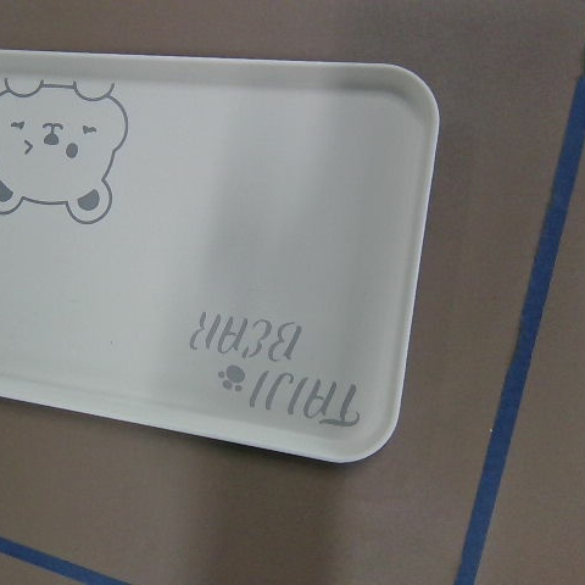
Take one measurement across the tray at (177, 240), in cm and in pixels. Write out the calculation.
Real size ≈ 22.4 cm
Edge pixels: (149, 424), (199, 59)
Apparent size = sqrt((199 - 149)^2 + (424 - 59)^2) = 368 px
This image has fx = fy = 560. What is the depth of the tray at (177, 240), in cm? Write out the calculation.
Distance from the camera = focal length * real size / apparent size = 560 * 22.4 / 368 = 34.1 cm
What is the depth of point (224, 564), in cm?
34.1
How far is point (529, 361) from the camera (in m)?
0.302
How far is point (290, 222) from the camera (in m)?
0.331
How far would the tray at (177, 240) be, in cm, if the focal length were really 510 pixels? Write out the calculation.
Distance from the camera = focal length * real size / apparent size = 510 * 22.4 / 368 = 31.0 cm
